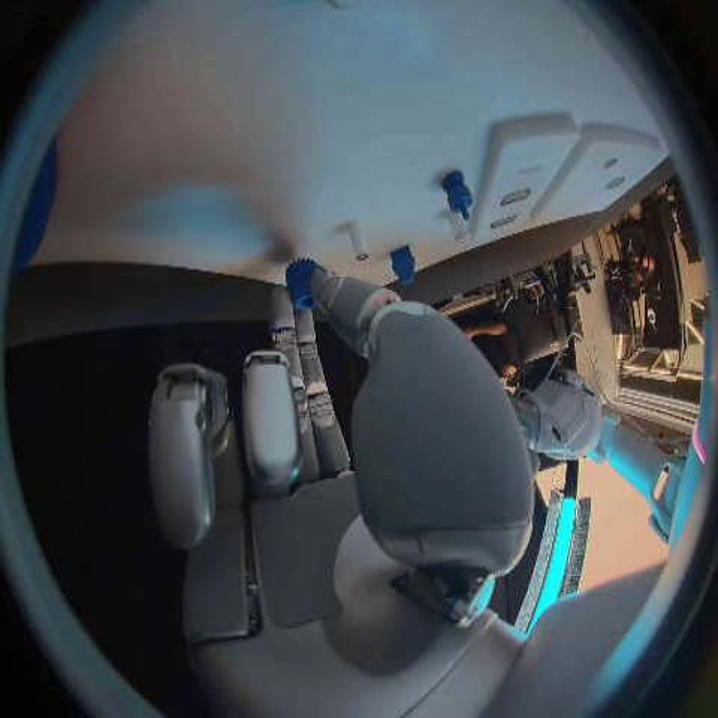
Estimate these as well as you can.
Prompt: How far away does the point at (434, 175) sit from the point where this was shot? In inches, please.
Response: approximately 3.4 inches

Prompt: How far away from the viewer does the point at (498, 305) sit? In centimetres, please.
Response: approximately 121.0 centimetres

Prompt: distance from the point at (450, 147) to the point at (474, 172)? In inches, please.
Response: approximately 1.2 inches

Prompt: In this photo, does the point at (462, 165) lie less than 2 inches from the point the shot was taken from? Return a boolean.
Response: false

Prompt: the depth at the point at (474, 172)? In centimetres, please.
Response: approximately 8.4 centimetres

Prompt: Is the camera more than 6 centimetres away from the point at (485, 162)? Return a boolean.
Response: true

